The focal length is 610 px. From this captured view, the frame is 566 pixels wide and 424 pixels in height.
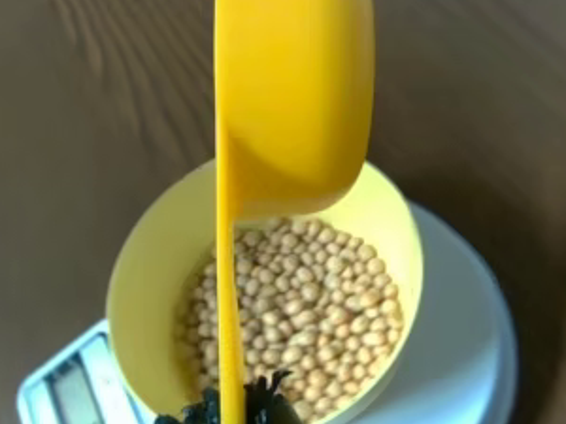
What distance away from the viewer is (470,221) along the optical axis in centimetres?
30.2

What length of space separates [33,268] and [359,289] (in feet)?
0.722

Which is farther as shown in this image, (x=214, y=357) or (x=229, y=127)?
(x=214, y=357)

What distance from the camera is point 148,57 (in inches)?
17.29

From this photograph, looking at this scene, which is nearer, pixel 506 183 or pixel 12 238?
pixel 506 183

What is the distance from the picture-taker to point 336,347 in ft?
0.769

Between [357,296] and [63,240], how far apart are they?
210 millimetres

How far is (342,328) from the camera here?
0.238 metres

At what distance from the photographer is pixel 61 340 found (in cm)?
33.2

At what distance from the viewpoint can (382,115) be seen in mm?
351

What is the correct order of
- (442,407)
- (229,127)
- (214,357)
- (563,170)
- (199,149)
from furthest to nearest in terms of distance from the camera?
1. (199,149)
2. (563,170)
3. (214,357)
4. (442,407)
5. (229,127)

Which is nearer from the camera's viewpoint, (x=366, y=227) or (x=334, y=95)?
(x=334, y=95)

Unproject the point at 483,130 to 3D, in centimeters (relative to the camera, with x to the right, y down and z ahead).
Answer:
(10.2, -4.1, 32.7)

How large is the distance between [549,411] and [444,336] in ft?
0.186

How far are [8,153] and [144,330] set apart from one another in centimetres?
25.5

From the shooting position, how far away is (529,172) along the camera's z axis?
30.7 cm

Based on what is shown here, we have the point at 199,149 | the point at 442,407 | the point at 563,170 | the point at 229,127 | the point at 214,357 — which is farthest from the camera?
the point at 199,149

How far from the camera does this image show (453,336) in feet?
0.767

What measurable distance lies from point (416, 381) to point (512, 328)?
4.9 cm

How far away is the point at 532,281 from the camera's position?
278mm

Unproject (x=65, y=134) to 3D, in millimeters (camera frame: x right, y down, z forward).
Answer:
(-155, -55, 423)

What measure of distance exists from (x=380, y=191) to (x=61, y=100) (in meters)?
0.303

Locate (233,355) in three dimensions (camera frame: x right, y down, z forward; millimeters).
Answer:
(-8, 21, 91)
